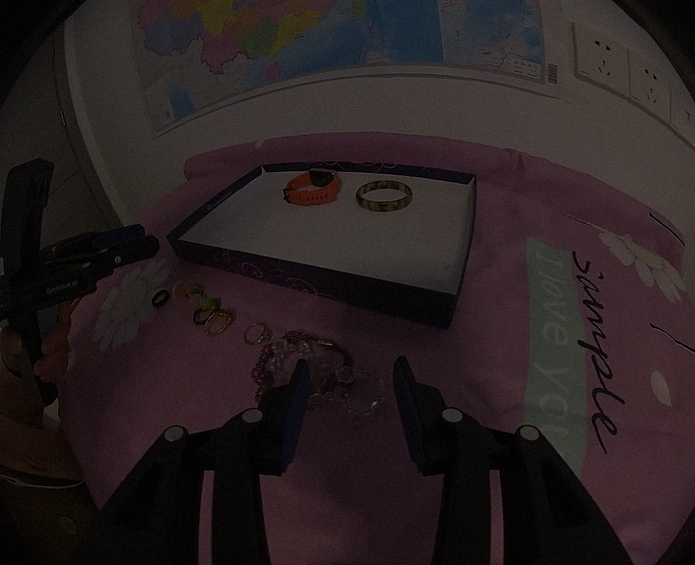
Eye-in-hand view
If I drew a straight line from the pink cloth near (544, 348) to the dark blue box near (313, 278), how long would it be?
approximately 16 centimetres

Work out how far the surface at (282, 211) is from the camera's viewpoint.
approximately 29 centimetres

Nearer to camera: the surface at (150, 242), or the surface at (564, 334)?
the surface at (564, 334)

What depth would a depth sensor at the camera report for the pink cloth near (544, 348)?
approximately 14 centimetres

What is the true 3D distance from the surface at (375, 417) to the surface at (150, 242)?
approximately 20 centimetres

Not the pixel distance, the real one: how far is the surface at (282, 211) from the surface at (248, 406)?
approximately 22 centimetres

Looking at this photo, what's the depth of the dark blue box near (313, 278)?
approximately 18 centimetres

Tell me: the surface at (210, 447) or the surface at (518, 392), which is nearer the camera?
the surface at (210, 447)

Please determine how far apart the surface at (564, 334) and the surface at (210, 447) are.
approximately 21 centimetres

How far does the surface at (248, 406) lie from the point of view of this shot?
approximately 14 centimetres

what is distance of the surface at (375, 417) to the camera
approximately 13 centimetres

